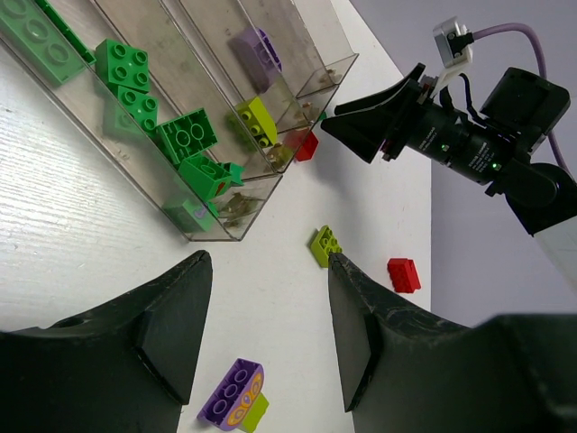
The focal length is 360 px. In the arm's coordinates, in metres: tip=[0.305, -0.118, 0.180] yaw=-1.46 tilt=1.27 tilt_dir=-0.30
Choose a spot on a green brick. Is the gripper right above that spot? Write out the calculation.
Green brick: at (121, 63)
Spot straight below the gripper: (92, 268)
Error right in the picture ≈ -0.007 m (measured parallel to the ground, though from here the point appears right of the landing spot)
Error up in the picture ≈ 0.148 m
Picture right, in the arm's axes = (cos(yaw), sin(yaw)) = (cos(-1.46), sin(-1.46)) = (0.111, -0.994)
Picture up, in the arm's axes = (-sin(yaw), cos(yaw)) = (0.994, 0.111)
Move = error right × picture right + error up × picture up = -0.007 × (0.111, -0.994) + 0.148 × (0.994, 0.111) = (0.146, 0.023) m
Goal = tip + move = (0.305, -0.118) + (0.146, 0.023) = (0.451, -0.095) m
Length of the move = √(0.146² + 0.023²) = 0.148 m
Lined up (within 0.02 m)? 0.148 ≥ 0.02, so no
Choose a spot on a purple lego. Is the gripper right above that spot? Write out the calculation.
Purple lego: at (229, 403)
Spot straight below the gripper: (92, 268)
Error right in the picture ≈ 0.117 m
Error up in the picture ≈ -0.114 m
Picture right, in the arm's axes = (cos(yaw), sin(yaw)) = (cos(-1.46), sin(-1.46)) = (0.111, -0.994)
Picture up, in the arm's axes = (-sin(yaw), cos(yaw)) = (0.994, 0.111)
Move = error right × picture right + error up × picture up = 0.117 × (0.111, -0.994) + (-0.114) × (0.994, 0.111) = (-0.100, -0.129) m
Goal = tip + move = (0.305, -0.118) + (-0.100, -0.129) = (0.205, -0.247) m
Length of the move = √((-0.100)² + (-0.129)²) = 0.163 m
Lined up (within 0.02 m)? 0.163 ≥ 0.02, so no
